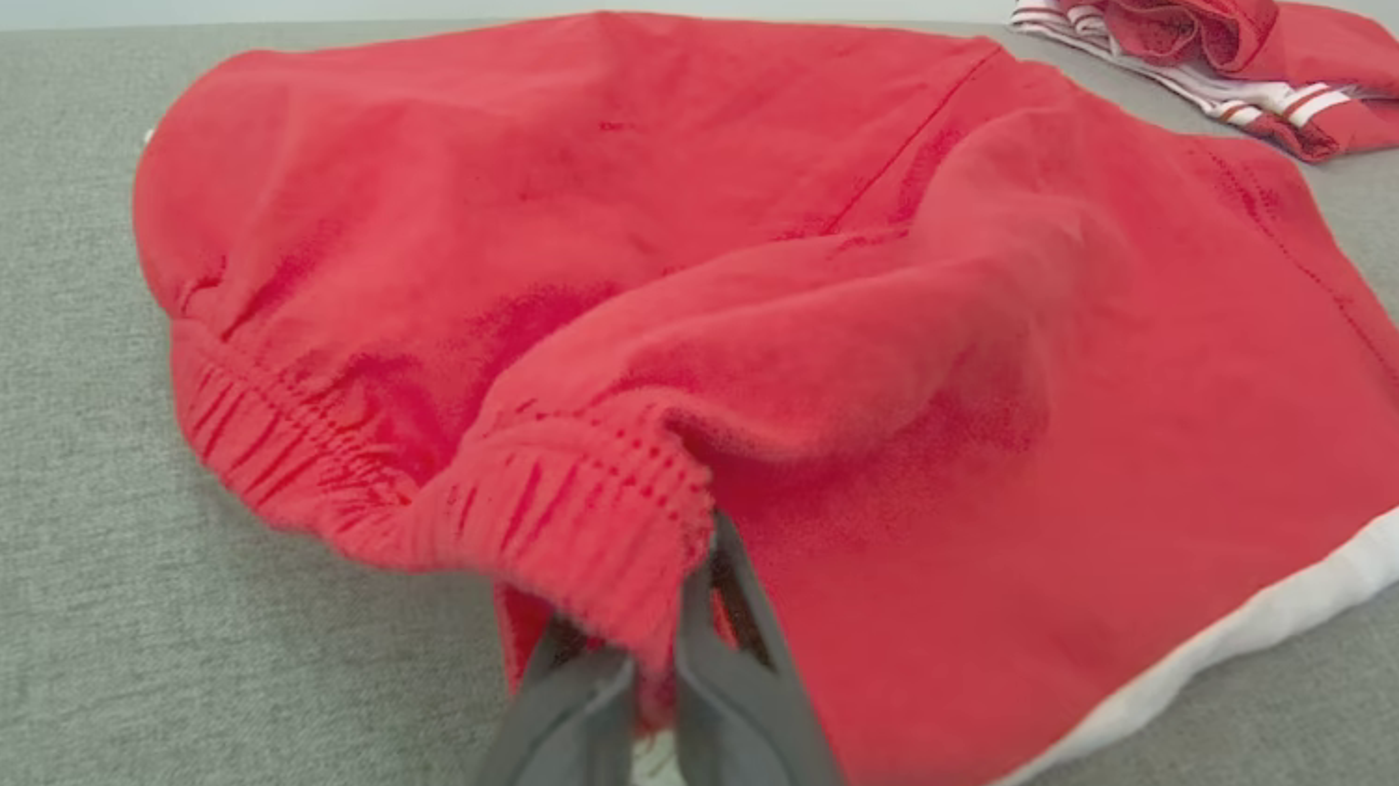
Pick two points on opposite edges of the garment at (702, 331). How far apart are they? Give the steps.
Actual span ≈ 26.1 cm
Opposite edges: (179, 101), (1335, 611)
Span in pixels = sqrt((1335 - 179)^2 + (611 - 101)^2) = 1264 px
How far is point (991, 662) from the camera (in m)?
0.165
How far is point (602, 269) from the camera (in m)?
0.170
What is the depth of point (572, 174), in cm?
18.5
